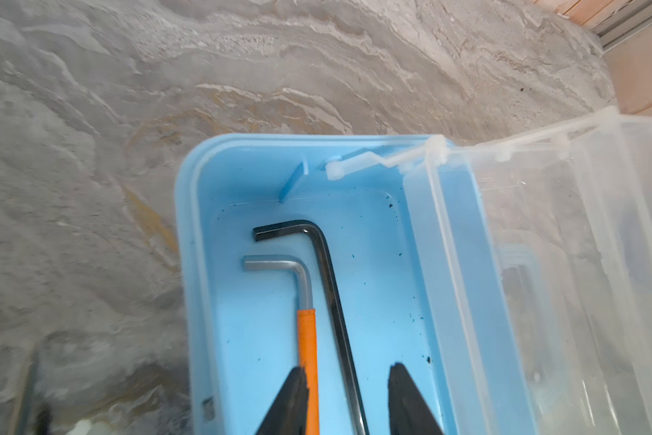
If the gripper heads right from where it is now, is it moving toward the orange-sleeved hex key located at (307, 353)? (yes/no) no
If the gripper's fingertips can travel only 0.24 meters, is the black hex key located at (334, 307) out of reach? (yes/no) no
